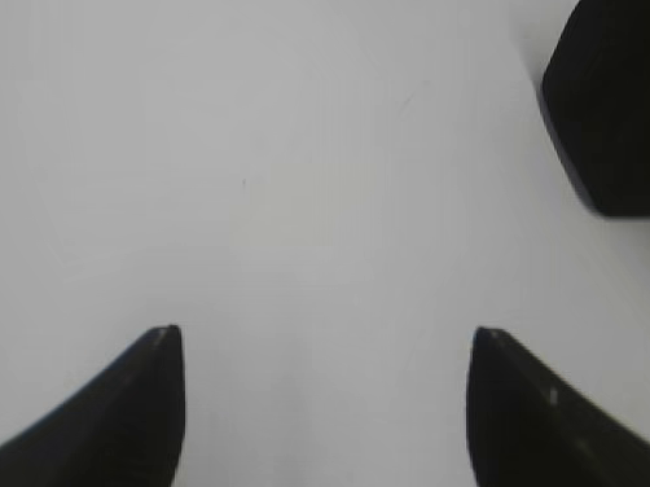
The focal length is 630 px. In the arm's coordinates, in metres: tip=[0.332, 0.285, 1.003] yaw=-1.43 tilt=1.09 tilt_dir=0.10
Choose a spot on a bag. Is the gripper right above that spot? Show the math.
Bag: at (642, 84)
Going straight down, the gripper lands: below the picture
Gap right in the picture ≈ 0.210 m
Gap up in the picture ≈ 0.267 m
Picture right, in the arm's axes = (cos(yaw), sin(yaw)) = (cos(-1.43), sin(-1.43)) = (0.140, -0.990)
Picture up, in the arm's axes = (-sin(yaw), cos(yaw)) = (0.990, 0.140)
Move = gap right * picture right + gap up * picture up = 0.210 * (0.140, -0.990) + 0.267 * (0.990, 0.140) = (0.294, -0.171) m
Target = tip + move = (0.332, 0.285) + (0.294, -0.171) = (0.626, 0.114) m
Distance to move = sqrt(0.294^2 + (-0.171)^2) = 0.340 m
Lined up (within 0.02 m)? 0.340 >= 0.02, so no
